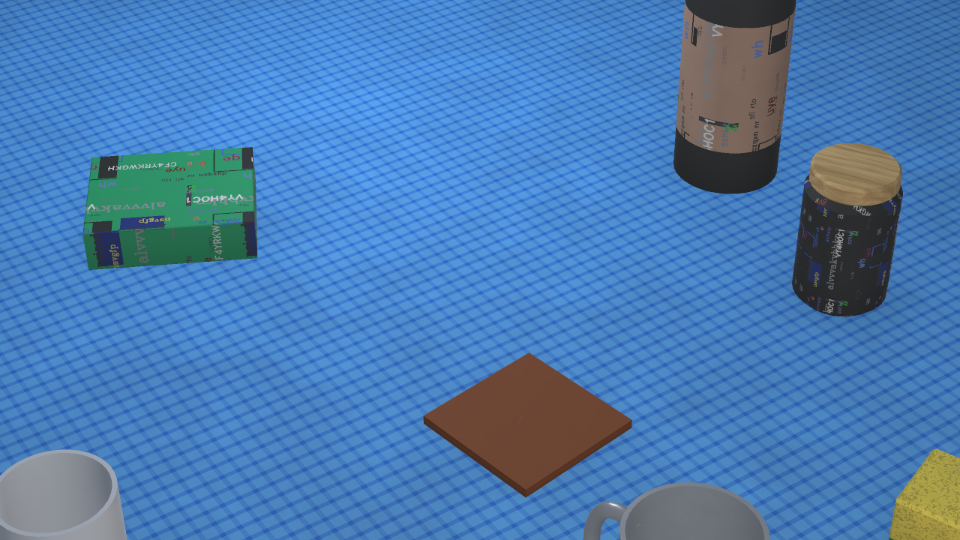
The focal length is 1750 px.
### Is the gap between the camera and the tile @ (527, 424) smaller than 1.7 m?
Yes

### Depth check: which is nearer the camera, pixel (797, 176) or the jar @ (847, 229)?
The jar @ (847, 229)

### What's the depth to pixel (906, 187)? Round it.
1.5 m

